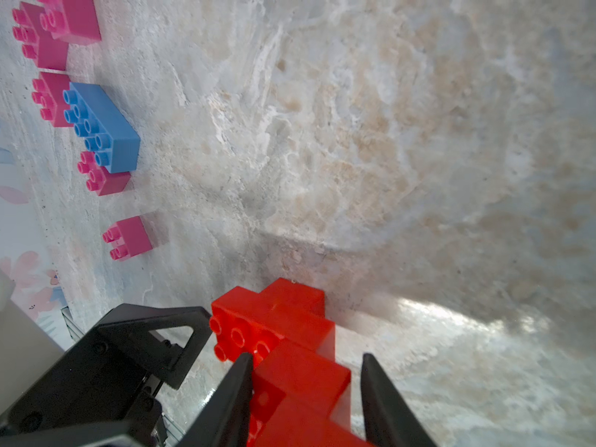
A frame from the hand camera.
<question>Grasp planning: width of the lone pink brick near (x=129, y=236)? [inches] Answer in a sentence.</question>
<answer>A grasp on the lone pink brick near (x=129, y=236) requires a jaw opening of about 1.3 inches.</answer>
<question>How far from the lone pink brick near (x=129, y=236) is the longer blue brick near (x=102, y=123)? [inches] Answer in a sentence.</question>
<answer>The Euclidean distance from the longer blue brick near (x=102, y=123) to the lone pink brick near (x=129, y=236) measures 3.5 inches.</answer>
<question>Estimate the camera's range to the lone pink brick near (x=129, y=236). [inches] Answer in a sentence.</question>
<answer>Seen from the camera, the lone pink brick near (x=129, y=236) lies at a depth of 8.7 inches.</answer>
